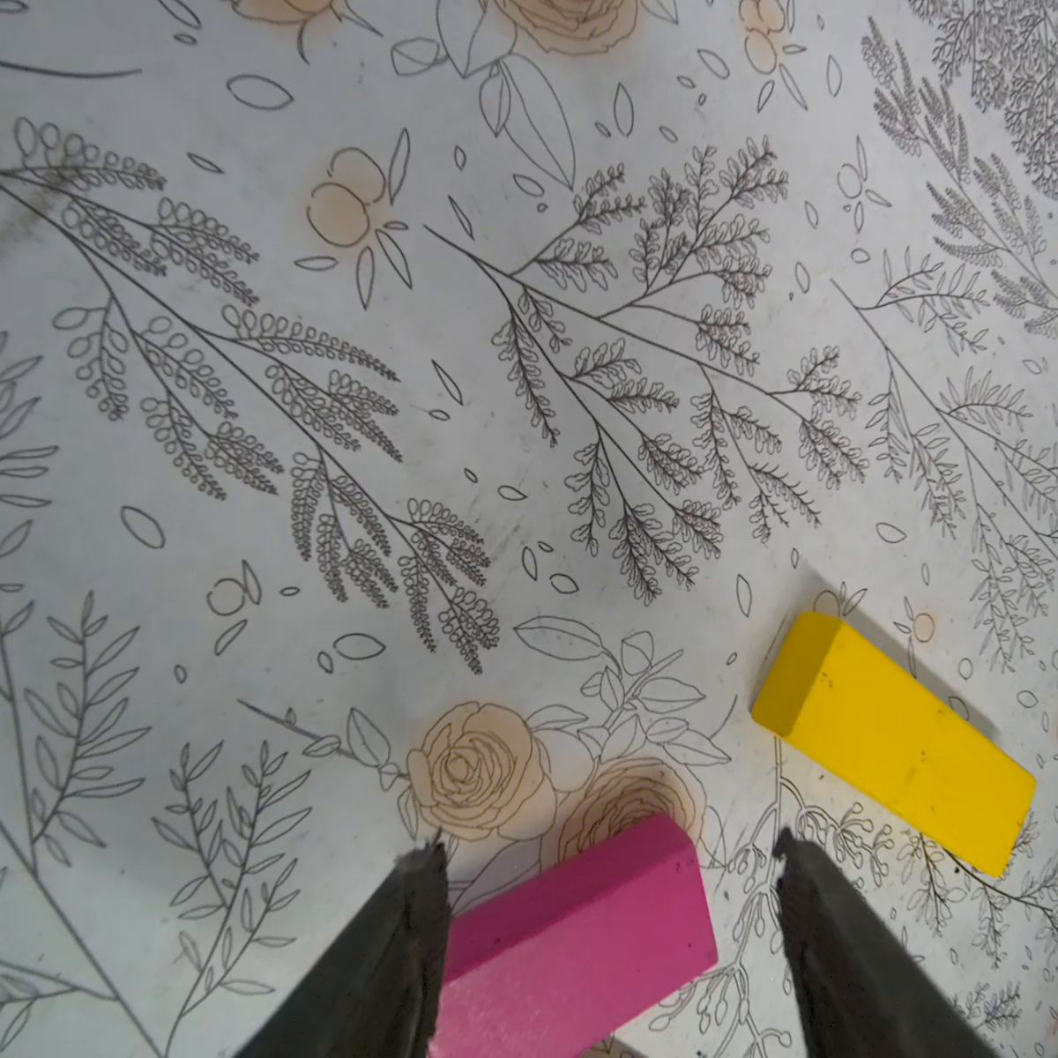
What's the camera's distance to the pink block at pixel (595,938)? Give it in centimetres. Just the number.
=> 11.9
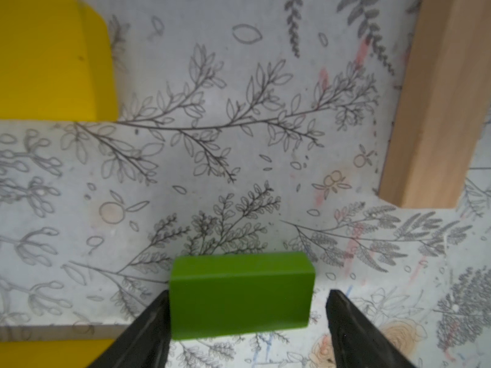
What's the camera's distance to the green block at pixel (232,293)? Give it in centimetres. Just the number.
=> 8.4
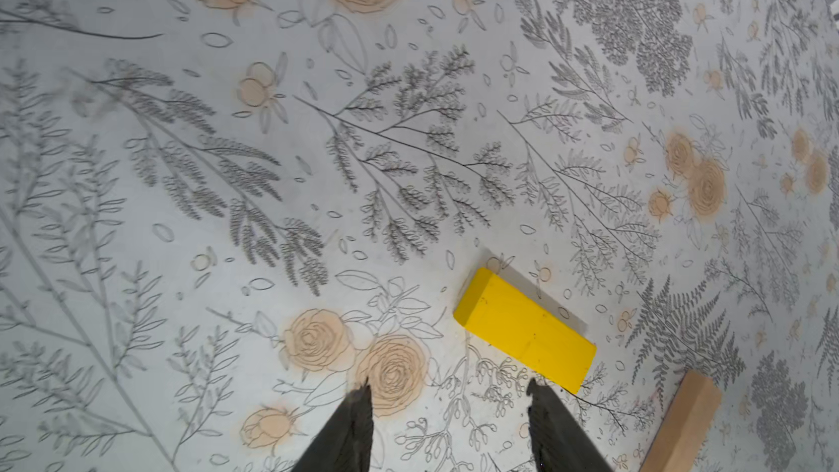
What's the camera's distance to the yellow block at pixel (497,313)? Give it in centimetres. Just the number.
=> 17.4
